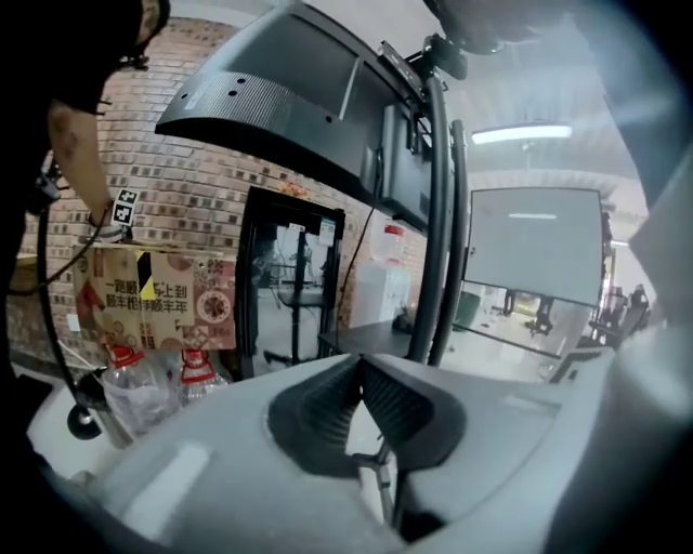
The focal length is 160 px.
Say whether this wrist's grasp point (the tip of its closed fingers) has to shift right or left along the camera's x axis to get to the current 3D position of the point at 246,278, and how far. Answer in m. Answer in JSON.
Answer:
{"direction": "left", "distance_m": 0.324}

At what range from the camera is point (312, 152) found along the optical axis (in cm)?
20.4

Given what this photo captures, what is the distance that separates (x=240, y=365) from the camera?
1.507 ft

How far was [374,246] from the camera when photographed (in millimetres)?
1135

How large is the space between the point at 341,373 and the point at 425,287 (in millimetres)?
308

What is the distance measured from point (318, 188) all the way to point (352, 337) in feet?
2.91

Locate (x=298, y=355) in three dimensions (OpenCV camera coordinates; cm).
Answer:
(-20.6, 31.4, 59.1)

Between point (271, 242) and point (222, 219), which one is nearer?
point (271, 242)

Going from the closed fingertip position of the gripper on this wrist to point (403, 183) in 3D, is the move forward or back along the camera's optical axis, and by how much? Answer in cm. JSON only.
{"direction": "forward", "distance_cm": 24.9}

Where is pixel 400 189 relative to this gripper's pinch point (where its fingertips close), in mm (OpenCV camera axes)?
(108, -257, 241)

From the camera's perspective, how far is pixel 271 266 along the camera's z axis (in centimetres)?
49.1

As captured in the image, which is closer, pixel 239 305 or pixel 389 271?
pixel 239 305

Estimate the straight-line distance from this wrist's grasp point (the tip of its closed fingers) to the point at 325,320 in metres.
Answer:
0.57

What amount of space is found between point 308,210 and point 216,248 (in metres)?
0.51

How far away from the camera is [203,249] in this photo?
0.60 m

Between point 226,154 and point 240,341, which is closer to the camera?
point 240,341

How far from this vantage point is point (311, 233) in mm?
563

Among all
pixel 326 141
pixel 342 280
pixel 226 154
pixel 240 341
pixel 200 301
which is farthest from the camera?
pixel 342 280

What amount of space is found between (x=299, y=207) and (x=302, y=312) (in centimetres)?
37.5

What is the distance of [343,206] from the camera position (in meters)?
1.08

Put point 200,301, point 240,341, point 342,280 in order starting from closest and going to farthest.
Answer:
point 200,301 → point 240,341 → point 342,280

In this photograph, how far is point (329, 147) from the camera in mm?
221

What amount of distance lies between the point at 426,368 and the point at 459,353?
2.05 metres

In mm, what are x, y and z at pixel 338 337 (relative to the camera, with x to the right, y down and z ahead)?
(-38, 189, 484)

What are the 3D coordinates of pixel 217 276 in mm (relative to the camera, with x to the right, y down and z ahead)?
(-382, 2, 391)

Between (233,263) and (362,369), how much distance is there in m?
0.48

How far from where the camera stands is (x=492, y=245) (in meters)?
1.15
